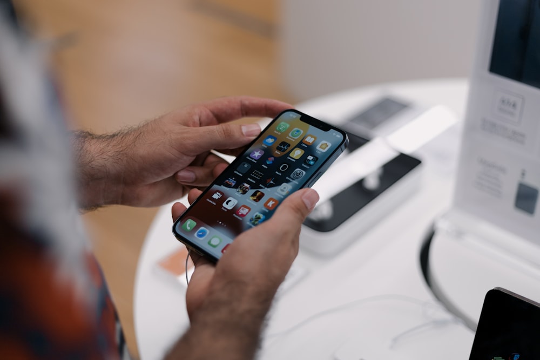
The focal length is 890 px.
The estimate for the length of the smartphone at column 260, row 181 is 6.1 inches.
